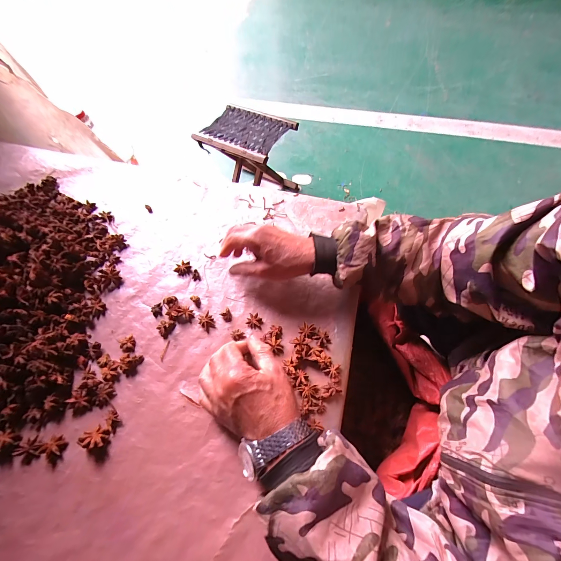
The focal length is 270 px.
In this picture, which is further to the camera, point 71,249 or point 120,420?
point 71,249

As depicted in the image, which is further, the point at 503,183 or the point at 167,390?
the point at 503,183

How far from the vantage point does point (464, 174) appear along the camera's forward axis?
1.305 meters

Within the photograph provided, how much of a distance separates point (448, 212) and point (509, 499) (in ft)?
4.330

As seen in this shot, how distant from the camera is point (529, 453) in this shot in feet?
0.803

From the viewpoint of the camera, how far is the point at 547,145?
4.425ft

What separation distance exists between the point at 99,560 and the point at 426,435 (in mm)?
445

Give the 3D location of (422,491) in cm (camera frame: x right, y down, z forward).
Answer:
(20.0, 29.7, 38.2)

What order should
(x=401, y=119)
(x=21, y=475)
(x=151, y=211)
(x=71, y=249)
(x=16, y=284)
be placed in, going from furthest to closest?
(x=401, y=119) → (x=151, y=211) → (x=71, y=249) → (x=16, y=284) → (x=21, y=475)

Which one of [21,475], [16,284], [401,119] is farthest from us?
[401,119]

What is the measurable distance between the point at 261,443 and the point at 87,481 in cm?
22.2

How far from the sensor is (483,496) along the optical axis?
259 mm

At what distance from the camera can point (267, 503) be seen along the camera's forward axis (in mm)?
243

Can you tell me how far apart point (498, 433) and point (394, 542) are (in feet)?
0.476

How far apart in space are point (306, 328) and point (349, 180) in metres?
1.124

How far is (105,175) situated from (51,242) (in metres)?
0.237

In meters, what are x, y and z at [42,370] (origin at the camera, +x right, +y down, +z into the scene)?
(-0.306, 0.115, 0.349)

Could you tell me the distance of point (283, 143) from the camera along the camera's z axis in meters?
1.535

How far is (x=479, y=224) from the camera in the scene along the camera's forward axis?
314 millimetres

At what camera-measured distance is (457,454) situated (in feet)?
0.958

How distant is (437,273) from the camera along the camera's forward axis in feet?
1.181

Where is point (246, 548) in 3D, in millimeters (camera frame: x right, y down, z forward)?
(-36, 283, 287)

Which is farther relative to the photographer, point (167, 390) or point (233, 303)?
point (233, 303)
